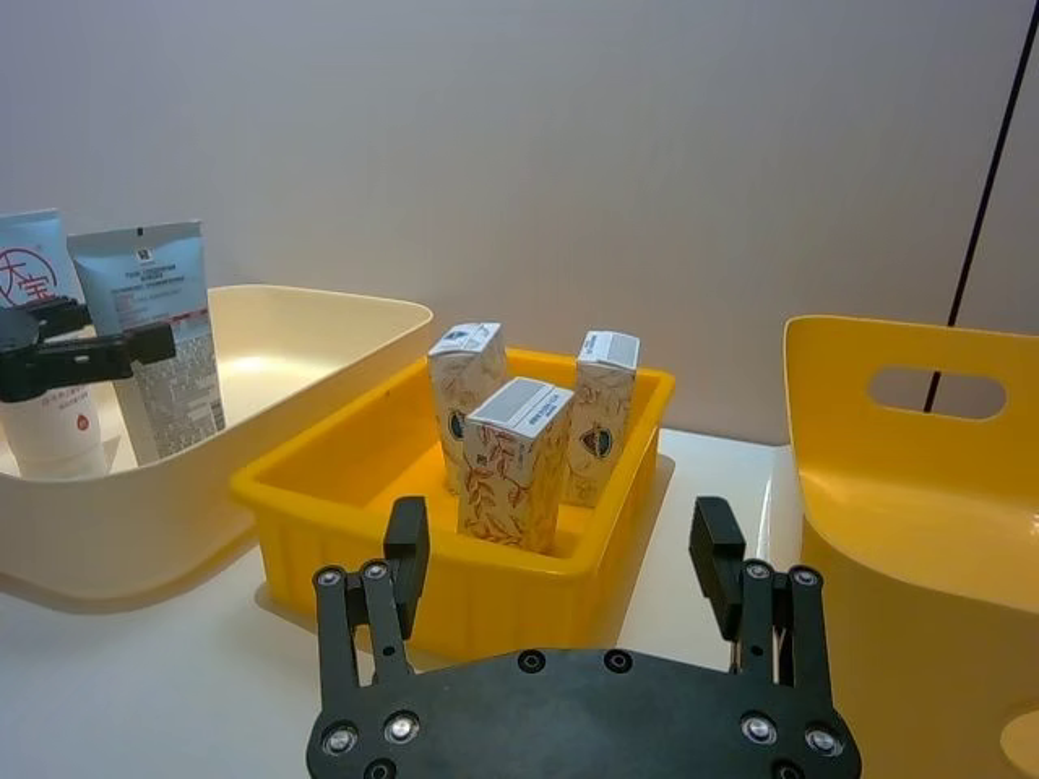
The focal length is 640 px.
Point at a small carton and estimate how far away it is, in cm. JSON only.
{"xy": [607, 361], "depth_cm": 36.9}
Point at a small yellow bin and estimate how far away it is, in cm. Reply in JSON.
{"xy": [504, 580], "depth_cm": 24.7}
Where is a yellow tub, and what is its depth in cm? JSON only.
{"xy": [921, 502], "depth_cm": 42.5}
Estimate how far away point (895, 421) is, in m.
0.425
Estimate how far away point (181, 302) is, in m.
0.388
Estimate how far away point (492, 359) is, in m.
0.398
